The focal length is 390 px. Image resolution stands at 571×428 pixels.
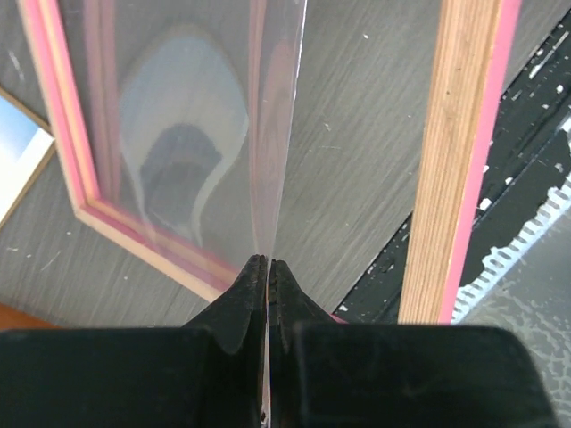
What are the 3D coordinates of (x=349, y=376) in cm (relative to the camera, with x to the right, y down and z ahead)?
(0.5, 1.3, 3.1)

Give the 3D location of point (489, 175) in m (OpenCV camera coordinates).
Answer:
(0.191, -0.036, 0.368)

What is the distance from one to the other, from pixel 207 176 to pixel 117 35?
0.139 metres

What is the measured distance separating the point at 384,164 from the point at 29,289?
0.397m

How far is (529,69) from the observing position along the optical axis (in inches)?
12.97

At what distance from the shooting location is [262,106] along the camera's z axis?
331 millimetres

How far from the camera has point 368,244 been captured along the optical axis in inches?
15.59

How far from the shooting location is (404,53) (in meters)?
0.322

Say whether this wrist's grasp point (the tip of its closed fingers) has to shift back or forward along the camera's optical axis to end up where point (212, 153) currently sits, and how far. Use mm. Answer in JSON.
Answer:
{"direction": "forward", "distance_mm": 199}

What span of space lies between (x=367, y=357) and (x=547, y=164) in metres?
0.409

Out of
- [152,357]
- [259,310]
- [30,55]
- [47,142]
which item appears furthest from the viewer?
[47,142]

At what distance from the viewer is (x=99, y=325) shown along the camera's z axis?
0.431m

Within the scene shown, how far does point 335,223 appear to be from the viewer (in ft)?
1.263

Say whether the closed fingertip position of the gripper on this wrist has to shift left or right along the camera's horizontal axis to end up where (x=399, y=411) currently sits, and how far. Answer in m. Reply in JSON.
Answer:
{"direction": "right", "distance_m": 0.017}

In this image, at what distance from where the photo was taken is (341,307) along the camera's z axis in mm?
428

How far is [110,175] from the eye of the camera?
36.5cm

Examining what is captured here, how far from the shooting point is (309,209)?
37.9 cm

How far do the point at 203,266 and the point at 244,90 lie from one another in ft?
0.586

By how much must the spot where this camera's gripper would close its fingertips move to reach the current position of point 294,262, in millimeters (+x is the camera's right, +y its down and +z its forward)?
(17, 32, 254)

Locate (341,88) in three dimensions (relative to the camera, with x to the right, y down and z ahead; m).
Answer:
(0.048, -0.107, 0.332)

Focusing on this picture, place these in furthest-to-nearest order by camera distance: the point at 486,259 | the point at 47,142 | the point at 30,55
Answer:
the point at 486,259 → the point at 47,142 → the point at 30,55

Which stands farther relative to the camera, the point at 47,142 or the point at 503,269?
the point at 503,269

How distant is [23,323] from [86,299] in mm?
76

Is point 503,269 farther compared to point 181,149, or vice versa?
point 503,269

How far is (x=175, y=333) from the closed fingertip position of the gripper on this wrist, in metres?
0.116

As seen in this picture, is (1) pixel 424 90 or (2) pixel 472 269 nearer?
(1) pixel 424 90

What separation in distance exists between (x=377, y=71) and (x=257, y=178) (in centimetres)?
13.8
